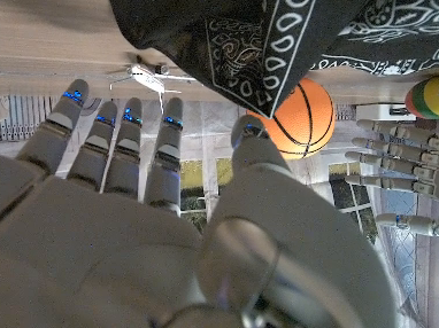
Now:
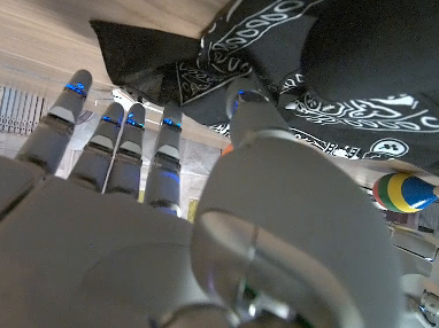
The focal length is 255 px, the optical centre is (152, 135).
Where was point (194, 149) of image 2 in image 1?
[210, 109]
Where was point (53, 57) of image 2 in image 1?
[61, 49]
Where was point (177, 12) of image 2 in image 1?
out of view
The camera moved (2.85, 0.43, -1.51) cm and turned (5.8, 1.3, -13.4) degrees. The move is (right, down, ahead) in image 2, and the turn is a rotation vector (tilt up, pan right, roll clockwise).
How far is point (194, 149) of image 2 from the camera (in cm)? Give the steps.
Same point in image 1: (210, 109)
Lens distortion: small
With the camera's turn undone = (210, 109) rotated by (-5.8, -1.3, 13.4) degrees = (205, 148)
Disparity in x = 205 − 194 = 11 px
Pixels from centre = 205 − 152 = 53 px
Depth = (focal length × move right − pixels from centre × move ahead) / disparity = (255 × 2.85 − 53 × (-1.51)) / 11 = (726.75 − (-80.03)) / 11 = 806.78 / 11 = 73.3 cm
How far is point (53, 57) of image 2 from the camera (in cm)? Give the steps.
Same point in image 1: (61, 49)
Lens distortion: small, but non-square pixels can throw off triangulation
Depth ≈ 27.7 cm
